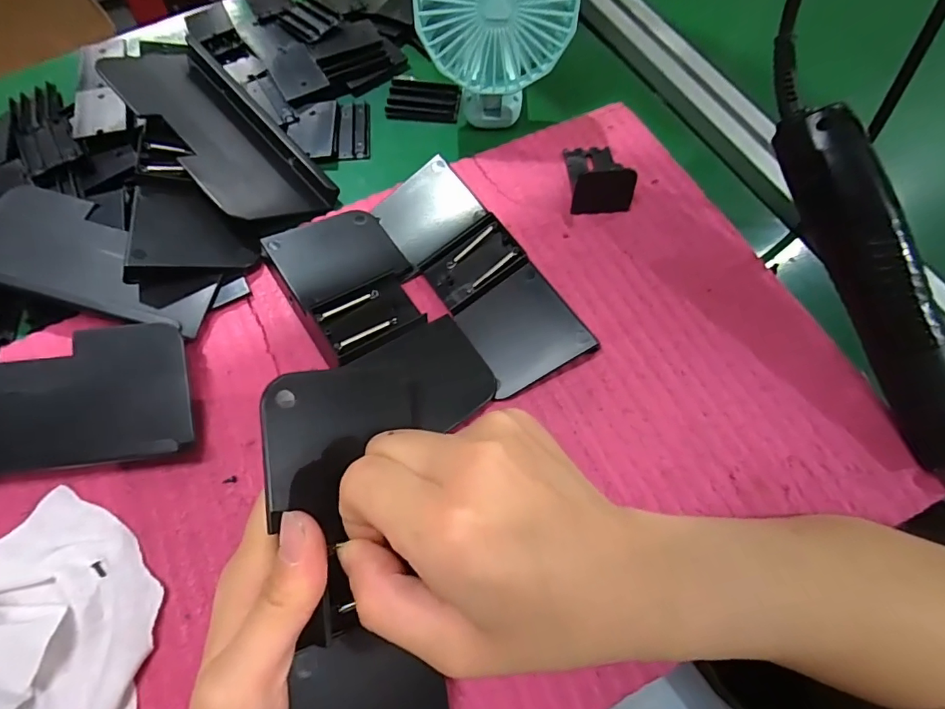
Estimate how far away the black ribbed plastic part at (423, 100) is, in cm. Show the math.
Edges: (388, 96), (460, 106)
Actual size ≈ 5.7 cm
Apparent size = sqrt((460 - 388)^2 + (106 - 96)^2) = 73 px
Focal length ≈ 480 px
Distance = focal length * actual size / apparent size = 480 * 5.7 / 73 = 37.5 cm
